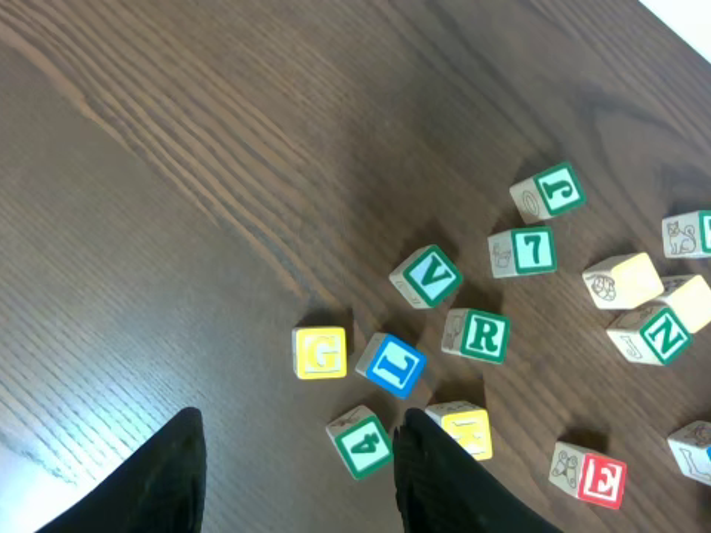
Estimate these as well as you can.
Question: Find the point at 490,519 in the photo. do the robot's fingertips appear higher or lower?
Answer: higher

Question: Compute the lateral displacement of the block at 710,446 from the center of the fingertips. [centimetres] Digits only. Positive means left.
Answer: -27.1

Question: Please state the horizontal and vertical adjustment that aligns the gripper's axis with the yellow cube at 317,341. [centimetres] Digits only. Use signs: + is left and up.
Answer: -1.3, -9.7

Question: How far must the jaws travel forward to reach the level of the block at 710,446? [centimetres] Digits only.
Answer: 15.8

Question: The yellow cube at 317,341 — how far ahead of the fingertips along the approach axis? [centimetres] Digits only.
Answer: 17.2

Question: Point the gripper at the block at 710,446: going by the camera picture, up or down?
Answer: down

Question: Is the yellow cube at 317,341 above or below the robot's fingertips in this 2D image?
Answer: above

